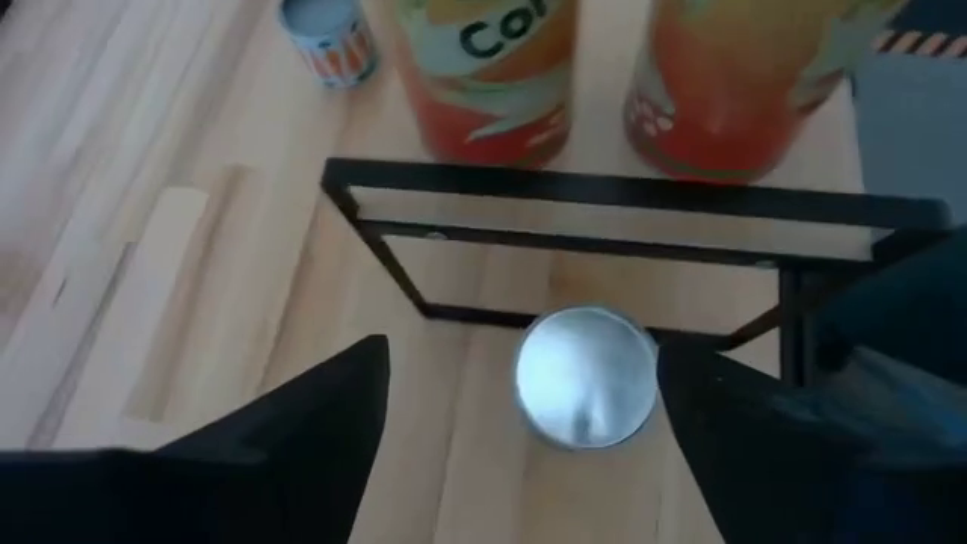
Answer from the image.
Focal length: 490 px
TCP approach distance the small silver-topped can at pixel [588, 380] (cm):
9.8
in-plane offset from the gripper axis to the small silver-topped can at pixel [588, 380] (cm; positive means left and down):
(-3.6, 6.6)
